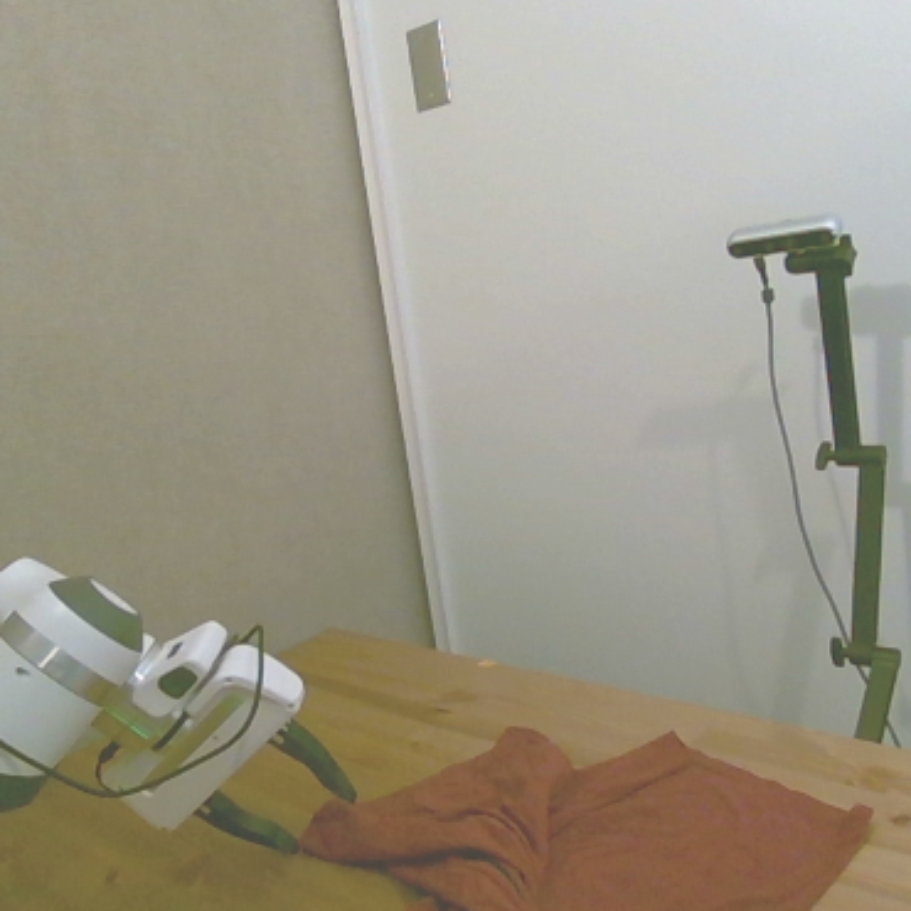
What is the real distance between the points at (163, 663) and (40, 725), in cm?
13.1
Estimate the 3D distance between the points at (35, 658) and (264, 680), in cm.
18.3
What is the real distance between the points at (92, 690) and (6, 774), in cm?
7.8
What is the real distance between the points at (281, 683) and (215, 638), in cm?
6.7
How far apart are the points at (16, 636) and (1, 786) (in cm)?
10.5
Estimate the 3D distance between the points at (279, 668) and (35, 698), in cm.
20.3
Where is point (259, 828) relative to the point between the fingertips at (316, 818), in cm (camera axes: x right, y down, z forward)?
-5.1, 0.8, -0.3
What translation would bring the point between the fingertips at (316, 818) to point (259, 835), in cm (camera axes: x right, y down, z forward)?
-5.1, 1.5, -0.3
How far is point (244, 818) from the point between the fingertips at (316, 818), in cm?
6.4
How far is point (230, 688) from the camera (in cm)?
80.5
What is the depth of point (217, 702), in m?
0.816
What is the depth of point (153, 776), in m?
0.851
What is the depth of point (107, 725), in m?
0.796
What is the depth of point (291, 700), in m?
0.811
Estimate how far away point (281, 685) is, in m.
0.809
